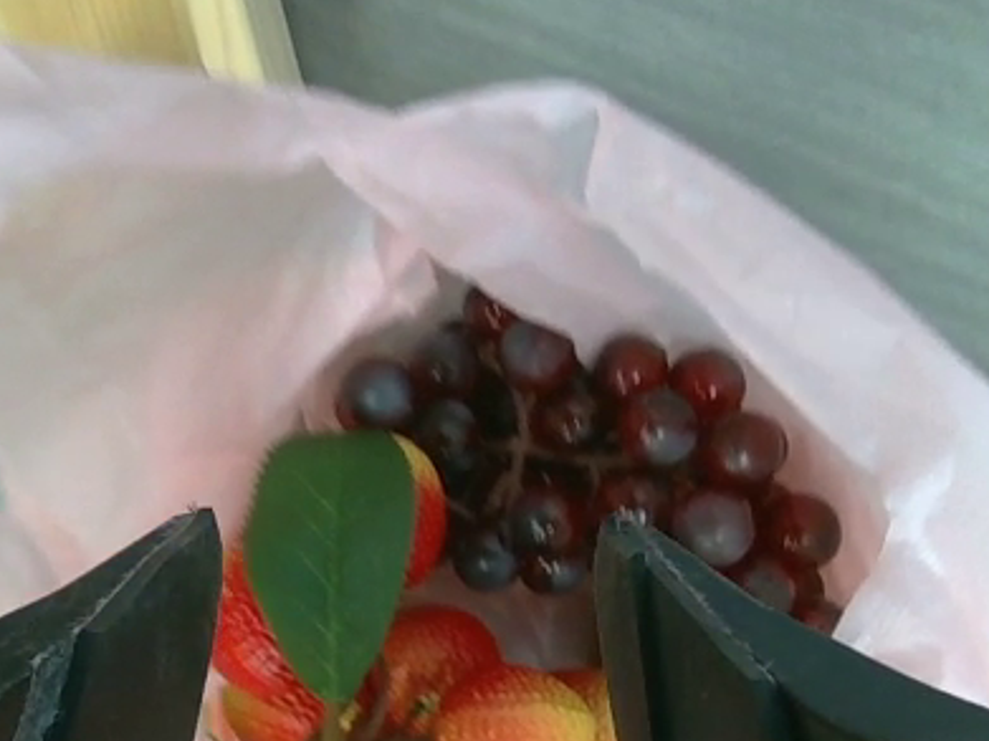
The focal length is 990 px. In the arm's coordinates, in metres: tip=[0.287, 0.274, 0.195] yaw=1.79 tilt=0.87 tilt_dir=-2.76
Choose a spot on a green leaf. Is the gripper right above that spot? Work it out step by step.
Green leaf: pixel (332, 512)
Going straight down, the gripper lands at: (503, 484)
Error right in the picture: about -0.037 m
Error up in the picture: about -0.004 m
Picture right, in the arm's axes = (cos(yaw), sin(yaw)) = (cos(1.79), sin(1.79)) = (-0.217, 0.976)
Picture up, in the arm's axes = (-sin(yaw), cos(yaw)) = (-0.976, -0.217)
Move = error right * picture right + error up * picture up = -0.037 * (-0.217, 0.976) + (-0.004) * (-0.976, -0.217) = (0.012, -0.035) m
Target = tip + move = (0.287, 0.274) + (0.012, -0.035) = (0.299, 0.239) m
Distance to move = sqrt(0.012^2 + (-0.035)^2) = 0.037 m
Lined up (within 0.02 m)? 0.037 >= 0.02, so no
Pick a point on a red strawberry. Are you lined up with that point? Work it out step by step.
Red strawberry: pixel (512, 727)
Going straight down, the gripper lands at: (503, 484)
Error right in the picture: about 0.008 m
Error up in the picture: about -0.053 m
Picture right, in the arm's axes = (cos(yaw), sin(yaw)) = (cos(1.79), sin(1.79)) = (-0.217, 0.976)
Picture up, in the arm's axes = (-sin(yaw), cos(yaw)) = (-0.976, -0.217)
Move = error right * picture right + error up * picture up = 0.008 * (-0.217, 0.976) + (-0.053) * (-0.976, -0.217) = (0.050, 0.019) m
Target = tip + move = (0.287, 0.274) + (0.050, 0.019) = (0.337, 0.293) m
Distance to move = sqrt(0.050^2 + 0.019^2) = 0.053 m
Lined up (within 0.02 m)? 0.053 >= 0.02, so no
